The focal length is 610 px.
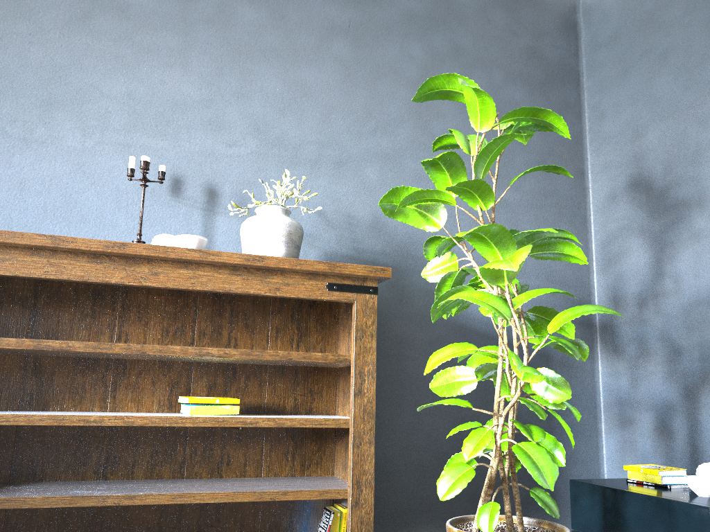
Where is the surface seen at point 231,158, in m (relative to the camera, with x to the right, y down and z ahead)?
(-0.53, -0.51, 2.66)

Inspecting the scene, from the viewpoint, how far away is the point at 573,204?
3234 mm

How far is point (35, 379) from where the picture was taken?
2227mm

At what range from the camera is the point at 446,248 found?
7.77 ft

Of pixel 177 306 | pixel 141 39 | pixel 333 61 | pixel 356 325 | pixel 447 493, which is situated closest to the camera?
pixel 447 493

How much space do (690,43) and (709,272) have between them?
1.04 meters

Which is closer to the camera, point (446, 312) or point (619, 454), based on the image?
point (446, 312)

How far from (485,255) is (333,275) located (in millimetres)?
559

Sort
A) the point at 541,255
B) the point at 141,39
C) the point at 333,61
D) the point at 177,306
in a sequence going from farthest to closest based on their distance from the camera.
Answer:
the point at 333,61 → the point at 141,39 → the point at 177,306 → the point at 541,255

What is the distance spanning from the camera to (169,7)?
269 centimetres

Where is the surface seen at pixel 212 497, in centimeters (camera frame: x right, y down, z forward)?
(-47, 73, 203)

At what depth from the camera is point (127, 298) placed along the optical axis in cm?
238

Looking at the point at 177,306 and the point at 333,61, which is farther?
the point at 333,61

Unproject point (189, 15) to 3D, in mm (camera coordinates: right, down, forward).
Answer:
(-731, -1152, 2718)

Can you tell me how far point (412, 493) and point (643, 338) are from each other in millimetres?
1281

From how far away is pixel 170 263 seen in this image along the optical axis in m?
2.09

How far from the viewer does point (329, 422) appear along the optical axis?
220cm

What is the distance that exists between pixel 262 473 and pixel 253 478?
0.14ft

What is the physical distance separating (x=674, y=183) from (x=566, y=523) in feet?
5.38

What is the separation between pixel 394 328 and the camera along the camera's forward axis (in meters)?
2.77

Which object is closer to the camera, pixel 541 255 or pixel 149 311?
pixel 541 255

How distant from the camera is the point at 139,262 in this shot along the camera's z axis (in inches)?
80.8

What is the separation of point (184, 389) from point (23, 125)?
121 centimetres
